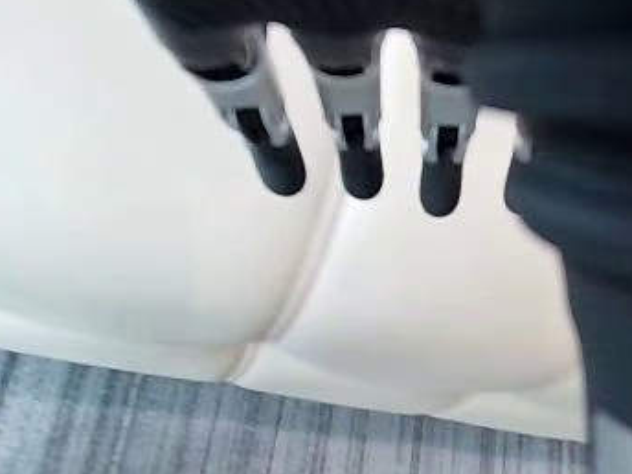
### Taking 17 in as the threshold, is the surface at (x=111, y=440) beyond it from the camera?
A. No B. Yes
B.

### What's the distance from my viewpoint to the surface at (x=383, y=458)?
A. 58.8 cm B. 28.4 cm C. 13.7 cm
A.

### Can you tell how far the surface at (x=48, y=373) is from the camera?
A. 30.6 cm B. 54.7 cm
B.

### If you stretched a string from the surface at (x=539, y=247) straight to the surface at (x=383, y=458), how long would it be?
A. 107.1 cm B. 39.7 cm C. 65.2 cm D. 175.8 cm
B.

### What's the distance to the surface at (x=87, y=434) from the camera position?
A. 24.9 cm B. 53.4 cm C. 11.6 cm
B.

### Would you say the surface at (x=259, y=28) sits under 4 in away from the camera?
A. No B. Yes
B.

